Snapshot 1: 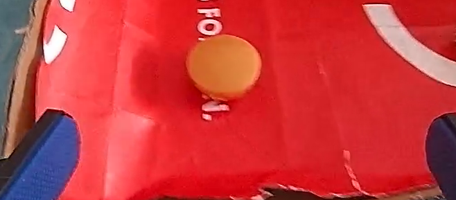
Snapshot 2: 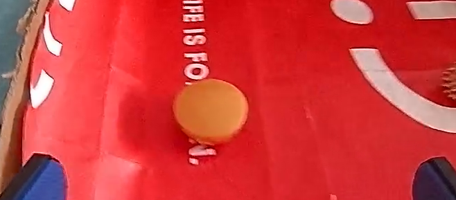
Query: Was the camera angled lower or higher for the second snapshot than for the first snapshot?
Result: higher
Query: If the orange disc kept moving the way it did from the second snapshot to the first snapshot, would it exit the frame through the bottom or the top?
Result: the top
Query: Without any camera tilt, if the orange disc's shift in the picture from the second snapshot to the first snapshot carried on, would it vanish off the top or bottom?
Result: top
